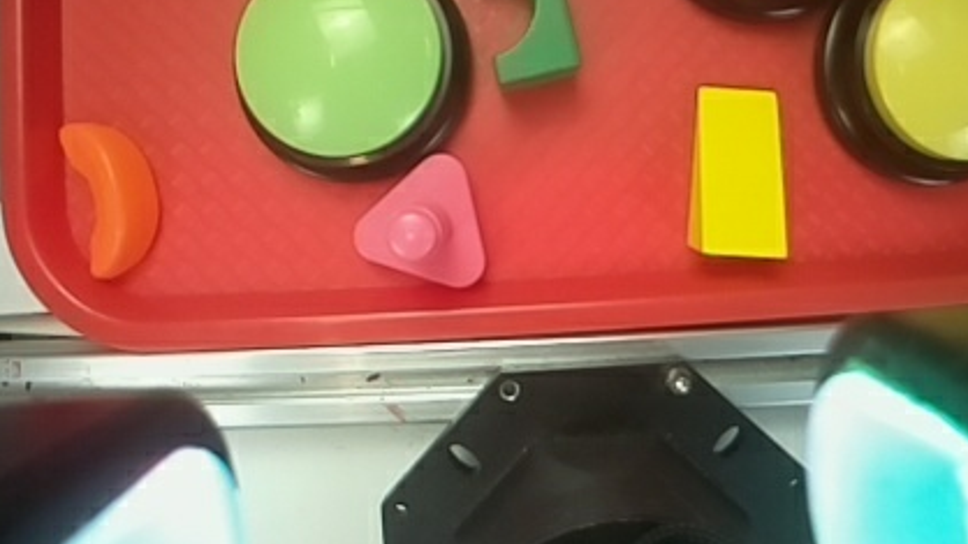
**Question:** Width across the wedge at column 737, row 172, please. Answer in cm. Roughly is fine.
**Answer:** 3 centimetres or so.

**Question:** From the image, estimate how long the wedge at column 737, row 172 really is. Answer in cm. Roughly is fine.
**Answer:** That's around 6 centimetres.

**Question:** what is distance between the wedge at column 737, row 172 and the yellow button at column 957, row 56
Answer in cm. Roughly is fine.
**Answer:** Around 8 centimetres, point to point.

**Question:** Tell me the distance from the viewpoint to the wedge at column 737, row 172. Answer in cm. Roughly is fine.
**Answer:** The wedge at column 737, row 172 sits about 27 centimetres away.

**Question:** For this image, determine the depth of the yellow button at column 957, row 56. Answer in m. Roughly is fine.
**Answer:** The camera is 0.26 metres from the yellow button at column 957, row 56.

